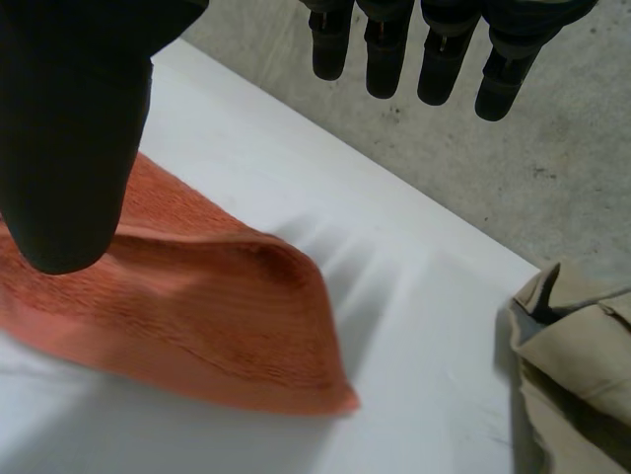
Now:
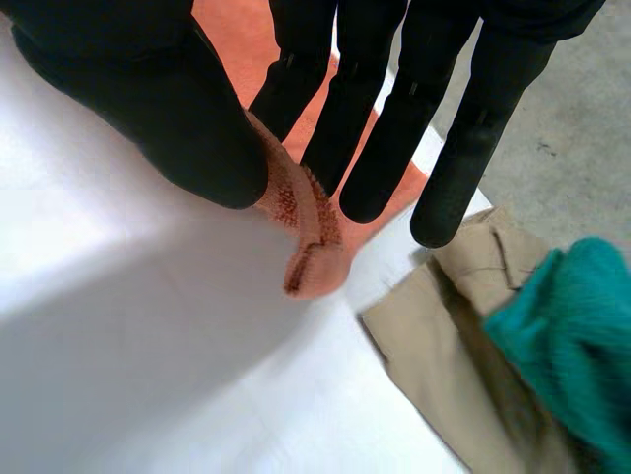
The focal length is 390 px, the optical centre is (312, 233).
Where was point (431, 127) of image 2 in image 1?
[411, 187]
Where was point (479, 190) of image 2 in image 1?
[486, 235]
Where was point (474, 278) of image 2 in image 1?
[628, 394]
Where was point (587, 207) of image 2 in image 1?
[611, 219]
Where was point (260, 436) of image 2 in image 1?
out of view
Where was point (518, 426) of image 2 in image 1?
out of view
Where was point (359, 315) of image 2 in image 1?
out of view
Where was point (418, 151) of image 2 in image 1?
[418, 220]
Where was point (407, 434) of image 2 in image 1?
out of view
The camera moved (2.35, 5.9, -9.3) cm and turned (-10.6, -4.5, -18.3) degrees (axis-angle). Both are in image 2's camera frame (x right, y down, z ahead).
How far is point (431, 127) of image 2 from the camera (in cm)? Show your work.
Same point in image 1: (411, 187)
Lens distortion: small
With the camera's turn undone = (411, 187) rotated by (10.6, 4.5, 18.3) degrees = (470, 152)
Disparity in x = 470 - 431 = 39 px
Pixels from centre = 470 - 312 = 158 px
Depth = (focal length * move right - pixels from centre * move ahead) / disparity = (390 * 2.35 - 158 * (-9.3)) / 39 = (916.5 - (-1469.4)) / 39 = 2385.9 / 39 = 61.2 cm
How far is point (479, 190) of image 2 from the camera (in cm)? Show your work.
Same point in image 1: (486, 235)
Lens distortion: small
With the camera's turn undone = (486, 235) rotated by (10.6, 4.5, 18.3) degrees = (526, 224)
Disparity in x = 526 - 479 = 47 px
Pixels from centre = 526 - 312 = 214 px
Depth = (focal length * move right - pixels from centre * move ahead) / disparity = (390 * 2.35 - 214 * (-9.3)) / 47 = (916.5 - (-1990.2)) / 47 = 2906.7 / 47 = 61.8 cm
